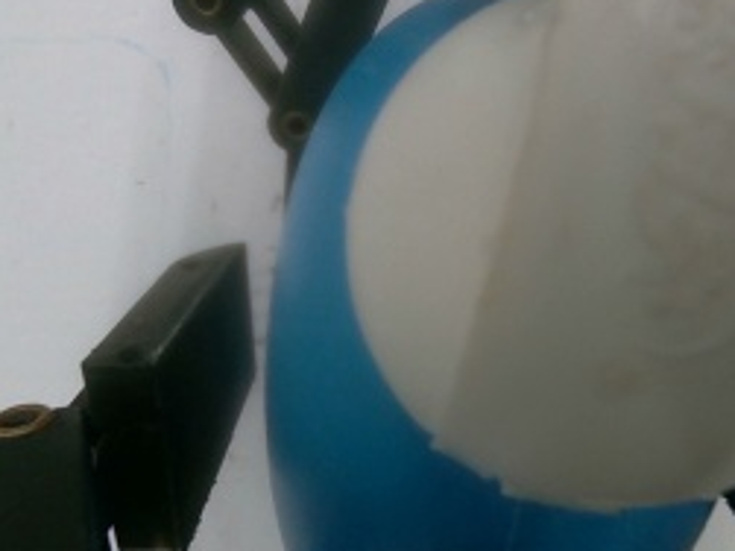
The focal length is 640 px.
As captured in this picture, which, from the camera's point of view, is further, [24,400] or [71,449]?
[24,400]

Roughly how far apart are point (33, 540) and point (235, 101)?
0.959ft

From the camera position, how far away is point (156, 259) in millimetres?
313

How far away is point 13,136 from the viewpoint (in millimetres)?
325

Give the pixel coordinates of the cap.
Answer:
[654,209]

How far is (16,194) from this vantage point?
32.1 centimetres

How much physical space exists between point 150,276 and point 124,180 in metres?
0.051

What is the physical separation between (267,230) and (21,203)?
0.126m

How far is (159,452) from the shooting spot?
0.072 meters

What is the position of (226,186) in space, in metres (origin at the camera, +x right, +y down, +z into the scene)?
(-0.069, -0.044, 0.315)

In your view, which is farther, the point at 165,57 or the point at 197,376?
the point at 165,57

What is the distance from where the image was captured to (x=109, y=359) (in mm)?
71

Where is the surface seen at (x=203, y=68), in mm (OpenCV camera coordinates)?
(-83, -106, 324)

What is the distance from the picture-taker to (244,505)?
29.7cm

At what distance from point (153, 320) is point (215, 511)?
0.805 ft

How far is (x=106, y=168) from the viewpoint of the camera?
32.0 cm

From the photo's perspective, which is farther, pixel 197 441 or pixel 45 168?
pixel 45 168

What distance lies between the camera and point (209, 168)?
1.040 feet
